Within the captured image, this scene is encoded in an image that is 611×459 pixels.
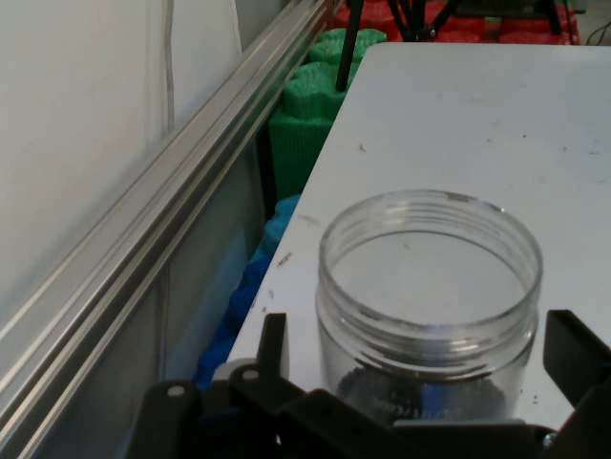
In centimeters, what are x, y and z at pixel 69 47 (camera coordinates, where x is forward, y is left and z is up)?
(51.2, 20.8, 16.0)

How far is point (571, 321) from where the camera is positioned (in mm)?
165

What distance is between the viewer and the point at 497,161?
53.5 centimetres

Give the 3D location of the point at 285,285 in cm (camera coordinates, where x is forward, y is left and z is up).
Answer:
(42.1, 1.5, -4.1)

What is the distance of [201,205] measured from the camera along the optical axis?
0.606 metres

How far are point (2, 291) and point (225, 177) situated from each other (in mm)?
273

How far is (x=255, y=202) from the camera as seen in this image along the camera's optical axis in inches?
40.75

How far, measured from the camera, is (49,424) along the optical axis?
1.307ft

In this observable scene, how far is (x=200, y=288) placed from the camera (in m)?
0.836

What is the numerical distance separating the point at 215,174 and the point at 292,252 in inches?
8.50

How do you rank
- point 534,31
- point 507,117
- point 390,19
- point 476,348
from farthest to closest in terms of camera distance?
point 390,19 > point 534,31 > point 507,117 > point 476,348

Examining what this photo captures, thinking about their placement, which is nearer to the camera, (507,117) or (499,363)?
(499,363)

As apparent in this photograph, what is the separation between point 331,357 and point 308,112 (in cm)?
67.7

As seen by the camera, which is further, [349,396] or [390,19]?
[390,19]

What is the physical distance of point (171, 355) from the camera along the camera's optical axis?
768 mm

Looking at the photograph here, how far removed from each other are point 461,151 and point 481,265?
39.9cm

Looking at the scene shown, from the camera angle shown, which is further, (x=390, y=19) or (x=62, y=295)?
(x=390, y=19)

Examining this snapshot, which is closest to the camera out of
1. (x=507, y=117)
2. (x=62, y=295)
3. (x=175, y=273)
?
(x=62, y=295)

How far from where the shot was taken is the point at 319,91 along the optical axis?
80.9 cm

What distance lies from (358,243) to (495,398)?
5.8cm

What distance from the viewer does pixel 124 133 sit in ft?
1.998

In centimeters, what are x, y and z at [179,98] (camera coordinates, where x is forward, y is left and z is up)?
(70.8, 15.5, 16.1)

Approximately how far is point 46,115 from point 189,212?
0.158m
